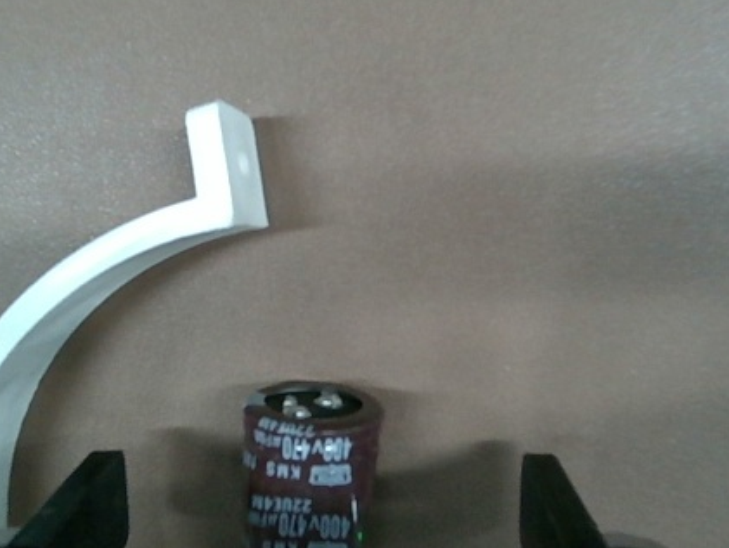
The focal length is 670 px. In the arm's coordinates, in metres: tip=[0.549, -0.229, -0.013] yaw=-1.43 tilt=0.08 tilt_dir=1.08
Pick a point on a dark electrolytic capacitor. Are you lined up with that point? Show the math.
Dark electrolytic capacitor: at (312, 432)
Where the gripper would land: (323, 490)
Error right in the picture ≈ 0.003 m
Error up in the picture ≈ 0.026 m
Picture right, in the arm's axes = (cos(yaw), sin(yaw)) = (cos(-1.43), sin(-1.43)) = (0.140, -0.990)
Picture up, in the arm's axes = (-sin(yaw), cos(yaw)) = (0.990, 0.140)
Move = error right × picture right + error up × picture up = 0.003 × (0.140, -0.990) + 0.026 × (0.990, 0.140) = (0.026, 0.001) m
Goal = tip + move = (0.549, -0.229) + (0.026, 0.001) = (0.575, -0.228) m
Length of the move = √(0.026² + 0.001²) = 0.026 m
Lined up (within 0.02 m)? 0.026 ≥ 0.02, so no
